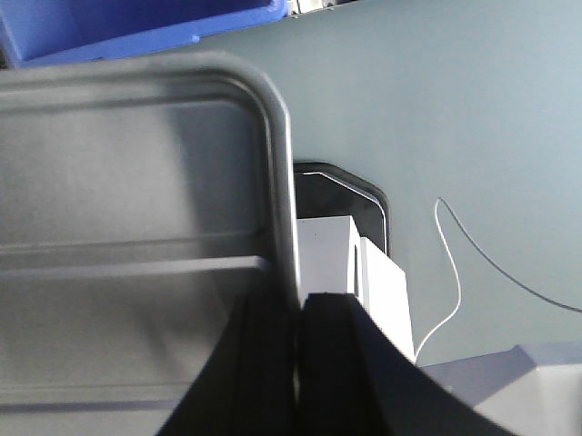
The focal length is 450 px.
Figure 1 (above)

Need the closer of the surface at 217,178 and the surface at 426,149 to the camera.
The surface at 217,178.
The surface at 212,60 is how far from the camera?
109 mm.
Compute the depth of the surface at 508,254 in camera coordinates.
1020 mm.
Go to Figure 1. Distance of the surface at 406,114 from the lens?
913 mm.
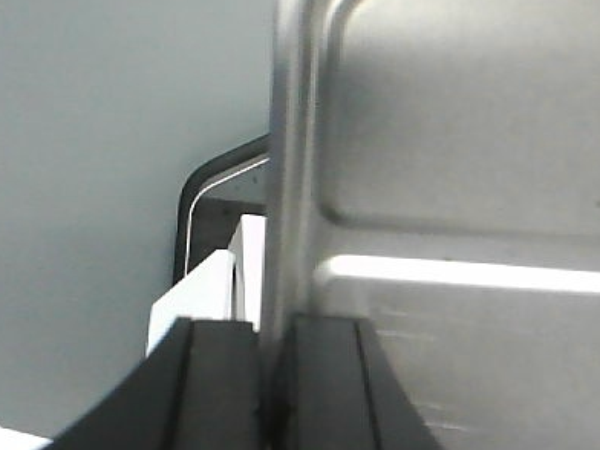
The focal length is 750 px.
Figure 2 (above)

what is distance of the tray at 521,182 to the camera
115 mm.
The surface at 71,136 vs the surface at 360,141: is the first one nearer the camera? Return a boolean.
False
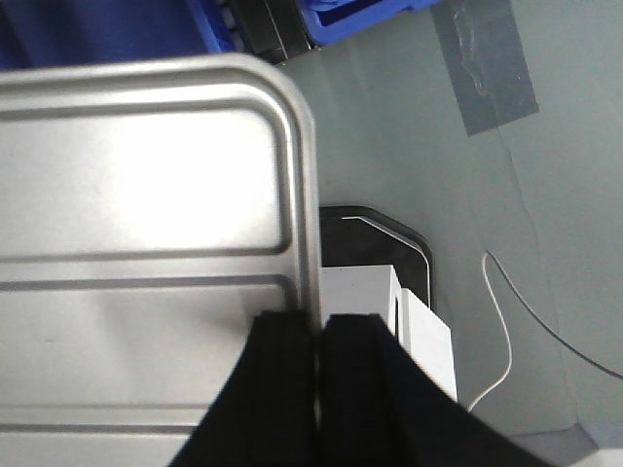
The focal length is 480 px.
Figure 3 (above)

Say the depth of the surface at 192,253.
115 mm.
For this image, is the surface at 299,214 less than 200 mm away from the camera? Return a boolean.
True
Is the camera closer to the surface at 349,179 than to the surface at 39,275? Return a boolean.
False
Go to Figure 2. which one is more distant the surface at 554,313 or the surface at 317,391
The surface at 554,313.
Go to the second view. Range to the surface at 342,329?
112 mm.
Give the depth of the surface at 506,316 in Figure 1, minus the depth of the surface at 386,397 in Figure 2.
1089 mm.
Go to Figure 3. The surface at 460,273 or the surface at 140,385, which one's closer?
The surface at 140,385.
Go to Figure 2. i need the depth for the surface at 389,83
109 mm.
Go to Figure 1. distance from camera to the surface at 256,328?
95 mm.
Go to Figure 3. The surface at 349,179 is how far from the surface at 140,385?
874 mm.
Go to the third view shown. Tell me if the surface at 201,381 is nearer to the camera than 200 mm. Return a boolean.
True
